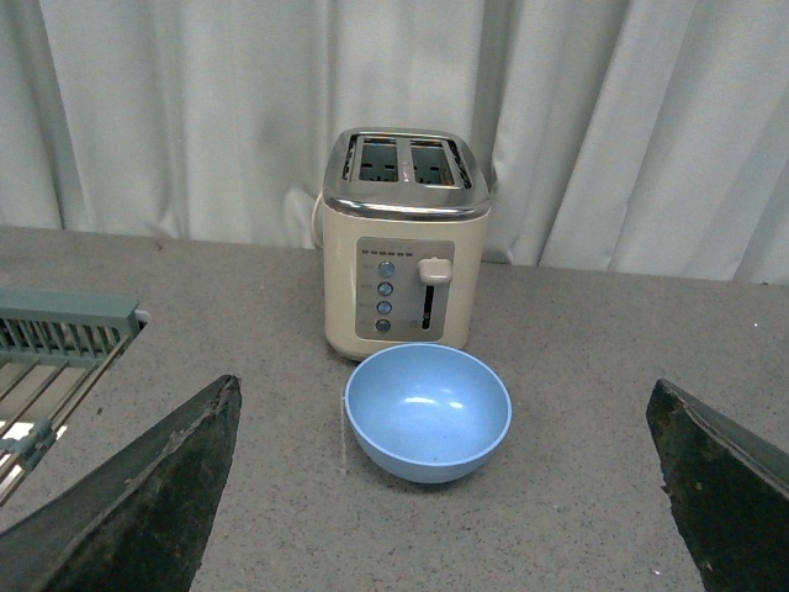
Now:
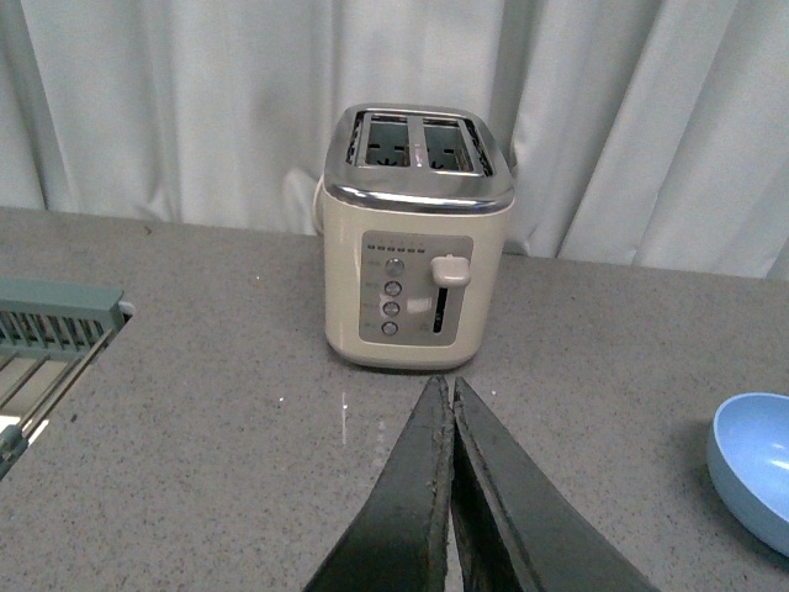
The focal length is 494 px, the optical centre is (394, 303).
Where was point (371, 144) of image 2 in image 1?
[364, 164]
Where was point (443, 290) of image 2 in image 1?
[429, 289]
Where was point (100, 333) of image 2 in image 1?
[117, 340]
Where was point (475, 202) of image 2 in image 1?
[456, 211]
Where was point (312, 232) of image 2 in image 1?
[311, 246]
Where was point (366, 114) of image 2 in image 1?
[359, 136]
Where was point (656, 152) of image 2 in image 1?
[623, 167]
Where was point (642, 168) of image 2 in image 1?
[611, 181]
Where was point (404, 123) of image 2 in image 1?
[394, 145]
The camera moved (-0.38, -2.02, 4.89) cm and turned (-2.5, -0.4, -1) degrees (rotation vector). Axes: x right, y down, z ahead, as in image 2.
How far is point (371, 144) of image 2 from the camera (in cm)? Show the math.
In image 1: (364, 164)
Lens distortion: small
With the camera's turn undone = (364, 164) rotated by (2.5, 0.4, 1) degrees = (370, 140)
Shift in y = 140 − 144 = -4 px, too small to triangulate
Depth by eye ≈ 49.3 cm
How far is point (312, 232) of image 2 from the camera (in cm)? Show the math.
In image 1: (311, 246)
Lens distortion: small
With the camera's turn undone = (311, 246) rotated by (2.5, 0.4, 1) degrees = (315, 223)
Shift in y = 223 − 232 = -9 px, too small to triangulate
Depth by eye ≈ 67.2 cm
